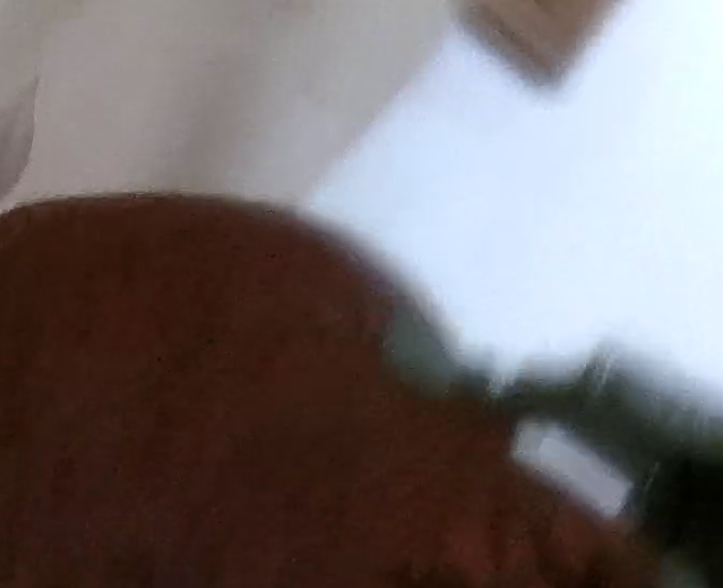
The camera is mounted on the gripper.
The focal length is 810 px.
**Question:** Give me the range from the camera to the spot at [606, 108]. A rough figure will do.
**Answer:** 60 centimeters.

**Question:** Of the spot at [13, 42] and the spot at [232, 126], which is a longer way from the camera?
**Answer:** The spot at [232, 126].

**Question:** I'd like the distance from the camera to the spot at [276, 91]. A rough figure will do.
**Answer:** 47 centimeters.

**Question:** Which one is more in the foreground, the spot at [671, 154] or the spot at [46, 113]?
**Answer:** The spot at [46, 113].

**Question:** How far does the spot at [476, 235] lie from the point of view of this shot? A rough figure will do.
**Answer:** 60 centimeters.

